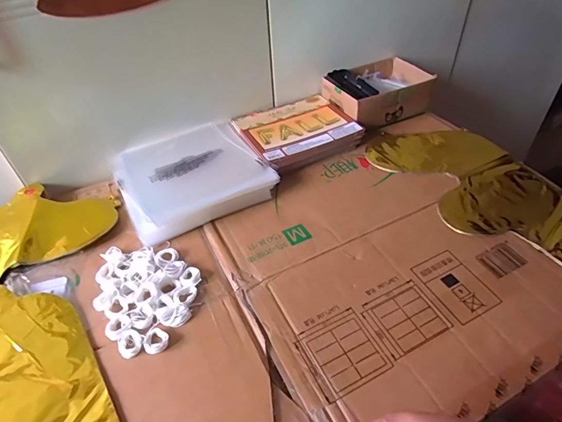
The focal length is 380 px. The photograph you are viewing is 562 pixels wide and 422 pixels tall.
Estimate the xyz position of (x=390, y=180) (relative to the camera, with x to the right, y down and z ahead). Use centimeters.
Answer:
(18.2, -5.0, 62.9)

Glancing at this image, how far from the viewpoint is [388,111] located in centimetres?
73.0

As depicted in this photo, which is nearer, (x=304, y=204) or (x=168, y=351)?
(x=168, y=351)

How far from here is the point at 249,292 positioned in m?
0.48

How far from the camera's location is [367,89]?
0.75m

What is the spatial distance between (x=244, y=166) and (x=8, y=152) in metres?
0.38

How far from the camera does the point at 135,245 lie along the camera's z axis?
21.73 inches

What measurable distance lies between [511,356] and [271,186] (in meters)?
0.38

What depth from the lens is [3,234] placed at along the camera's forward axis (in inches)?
21.98

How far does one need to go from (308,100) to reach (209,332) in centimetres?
51.9

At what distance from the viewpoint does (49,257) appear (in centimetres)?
53.3

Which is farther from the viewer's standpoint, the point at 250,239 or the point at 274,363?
the point at 250,239

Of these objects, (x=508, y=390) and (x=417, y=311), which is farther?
(x=417, y=311)

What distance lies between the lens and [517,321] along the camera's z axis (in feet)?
1.46

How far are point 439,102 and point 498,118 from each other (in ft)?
0.81

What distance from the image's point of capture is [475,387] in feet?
1.29

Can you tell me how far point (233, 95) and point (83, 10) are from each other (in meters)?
0.31

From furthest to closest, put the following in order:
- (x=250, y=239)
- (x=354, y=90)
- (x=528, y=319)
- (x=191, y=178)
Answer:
1. (x=354, y=90)
2. (x=191, y=178)
3. (x=250, y=239)
4. (x=528, y=319)

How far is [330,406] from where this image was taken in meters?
0.38

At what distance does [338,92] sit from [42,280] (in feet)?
1.91

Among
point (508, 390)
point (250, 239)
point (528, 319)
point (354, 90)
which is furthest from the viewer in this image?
point (354, 90)

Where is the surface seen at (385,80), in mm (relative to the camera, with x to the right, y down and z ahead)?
(222, -279, 812)

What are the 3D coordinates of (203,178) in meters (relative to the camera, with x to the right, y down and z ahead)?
(-0.127, -0.053, 0.621)
